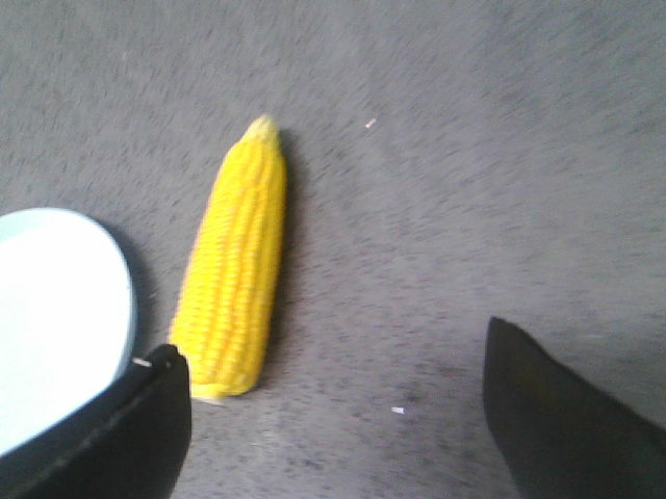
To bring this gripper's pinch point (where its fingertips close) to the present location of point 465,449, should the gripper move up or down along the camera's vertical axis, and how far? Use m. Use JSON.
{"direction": "down", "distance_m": 0.072}

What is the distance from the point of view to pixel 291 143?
36.5 cm

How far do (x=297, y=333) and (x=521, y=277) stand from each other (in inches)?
5.14

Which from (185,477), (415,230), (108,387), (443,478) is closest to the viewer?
(108,387)

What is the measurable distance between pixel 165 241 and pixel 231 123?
10.4 cm

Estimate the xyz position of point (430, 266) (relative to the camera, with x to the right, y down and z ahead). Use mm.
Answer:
(59, 17, 300)

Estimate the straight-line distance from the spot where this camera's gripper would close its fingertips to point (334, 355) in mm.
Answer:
175

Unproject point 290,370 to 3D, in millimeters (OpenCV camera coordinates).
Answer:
(-22, 75, 289)

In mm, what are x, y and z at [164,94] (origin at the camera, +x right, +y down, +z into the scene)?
(-134, -117, 419)

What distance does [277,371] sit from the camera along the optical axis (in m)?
0.291

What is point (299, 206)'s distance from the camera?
339 mm

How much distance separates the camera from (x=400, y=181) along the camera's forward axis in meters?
0.331

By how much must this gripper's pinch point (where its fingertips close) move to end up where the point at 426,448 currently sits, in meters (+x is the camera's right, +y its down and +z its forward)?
(0.045, 0.073, 0.140)

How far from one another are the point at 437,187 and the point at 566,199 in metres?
0.074

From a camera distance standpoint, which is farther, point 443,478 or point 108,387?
point 443,478

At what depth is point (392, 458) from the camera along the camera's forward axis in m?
0.257

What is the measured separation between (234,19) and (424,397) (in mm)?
351

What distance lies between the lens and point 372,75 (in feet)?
1.246

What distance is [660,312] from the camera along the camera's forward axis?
26.1 centimetres

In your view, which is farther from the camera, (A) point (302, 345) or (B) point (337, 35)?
(B) point (337, 35)

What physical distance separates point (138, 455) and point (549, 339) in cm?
23.1

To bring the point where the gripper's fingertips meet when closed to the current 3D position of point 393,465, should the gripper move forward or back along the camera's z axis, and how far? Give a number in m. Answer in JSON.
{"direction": "forward", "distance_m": 0.139}

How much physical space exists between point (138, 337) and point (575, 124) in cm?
30.3

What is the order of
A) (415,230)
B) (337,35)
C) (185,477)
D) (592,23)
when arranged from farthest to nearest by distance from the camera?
1. (337,35)
2. (592,23)
3. (415,230)
4. (185,477)

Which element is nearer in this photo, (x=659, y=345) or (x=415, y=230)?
(x=659, y=345)

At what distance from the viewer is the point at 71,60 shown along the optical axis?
46.7 centimetres

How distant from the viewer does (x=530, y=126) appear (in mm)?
329
